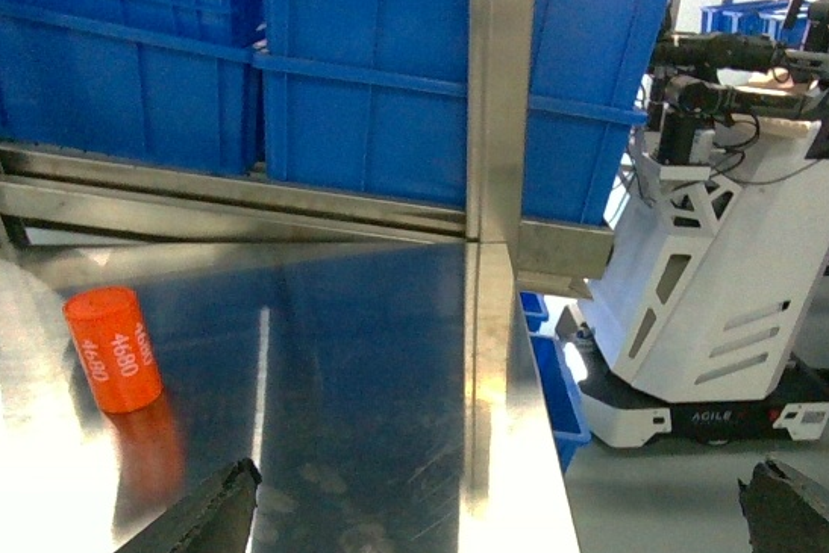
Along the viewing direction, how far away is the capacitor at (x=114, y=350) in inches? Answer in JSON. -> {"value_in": 17}
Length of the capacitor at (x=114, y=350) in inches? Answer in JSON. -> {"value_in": 4}
